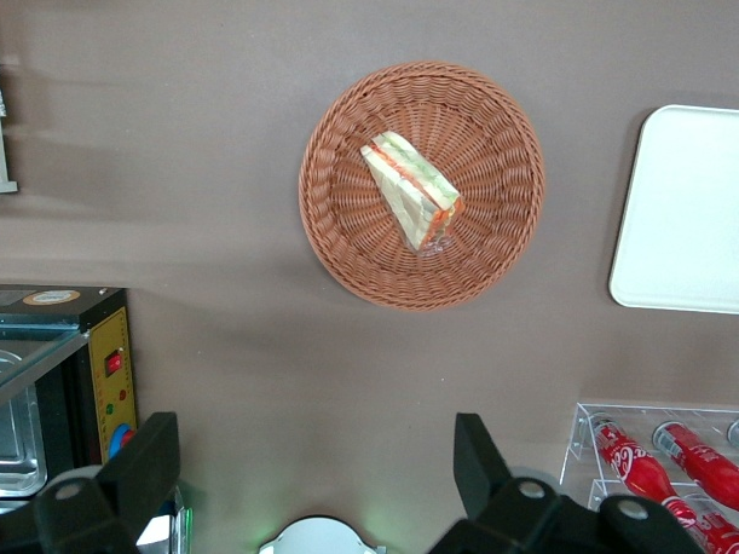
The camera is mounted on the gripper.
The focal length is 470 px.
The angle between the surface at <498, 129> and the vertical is 39°.
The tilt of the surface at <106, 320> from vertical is 1°.
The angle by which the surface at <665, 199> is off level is 2°.
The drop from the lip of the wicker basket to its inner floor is 4.3 cm.
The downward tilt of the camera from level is 76°.
